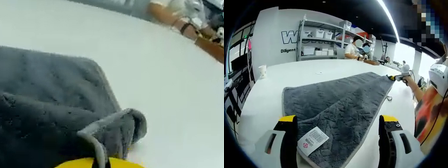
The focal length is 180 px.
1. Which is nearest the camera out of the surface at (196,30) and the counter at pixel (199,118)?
The counter at pixel (199,118).
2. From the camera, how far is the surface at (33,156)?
12 cm.
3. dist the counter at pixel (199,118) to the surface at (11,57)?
31 cm.
